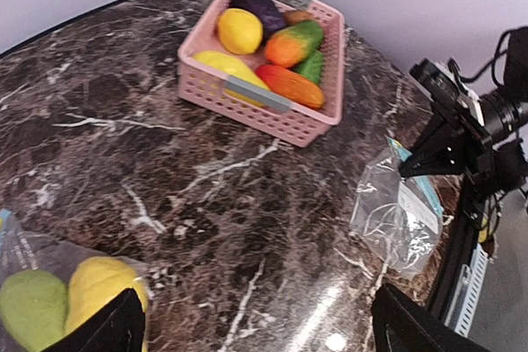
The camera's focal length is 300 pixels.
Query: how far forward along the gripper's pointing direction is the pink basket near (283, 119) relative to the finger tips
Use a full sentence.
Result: The approach depth from the fingertips to the pink basket near (283, 119) is about 0.299 m.
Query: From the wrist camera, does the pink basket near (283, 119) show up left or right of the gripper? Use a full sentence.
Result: To grasp the pink basket near (283, 119), the jaws have to slide right.
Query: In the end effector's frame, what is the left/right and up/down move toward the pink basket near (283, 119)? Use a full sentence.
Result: In the tool frame, pointing the fingers straight at the pink basket near (283, 119) calls for a shift of 0.036 m to the right and 0.038 m down.
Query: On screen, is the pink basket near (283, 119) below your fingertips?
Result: No.
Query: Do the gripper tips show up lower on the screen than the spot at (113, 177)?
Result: Yes.
